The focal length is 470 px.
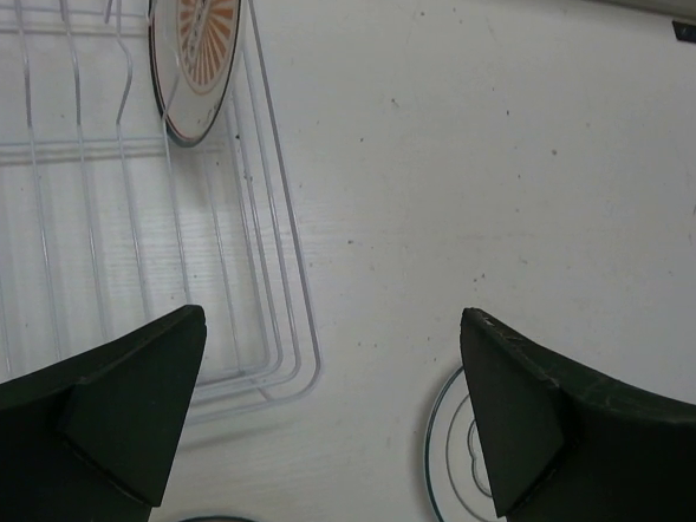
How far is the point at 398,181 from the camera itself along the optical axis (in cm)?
46.0

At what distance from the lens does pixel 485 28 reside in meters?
0.539

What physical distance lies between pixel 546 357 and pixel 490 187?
1.397ft

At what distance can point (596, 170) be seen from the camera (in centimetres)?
55.7

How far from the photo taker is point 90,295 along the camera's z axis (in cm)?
34.8

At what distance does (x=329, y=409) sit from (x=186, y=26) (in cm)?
32.3

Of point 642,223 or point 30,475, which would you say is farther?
point 642,223

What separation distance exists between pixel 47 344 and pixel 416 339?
0.300 metres

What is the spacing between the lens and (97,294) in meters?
0.348

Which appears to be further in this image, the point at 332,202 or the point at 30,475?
the point at 332,202

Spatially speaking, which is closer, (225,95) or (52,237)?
(225,95)

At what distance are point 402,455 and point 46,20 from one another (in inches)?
18.57

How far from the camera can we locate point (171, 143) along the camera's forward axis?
0.391 m

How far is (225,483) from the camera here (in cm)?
35.4

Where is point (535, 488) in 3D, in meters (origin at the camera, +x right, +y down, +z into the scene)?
(0.037, 0.044, 0.089)

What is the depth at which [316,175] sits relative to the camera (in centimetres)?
43.1

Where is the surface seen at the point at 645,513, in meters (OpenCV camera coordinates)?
(0.039, 0.033, 0.060)
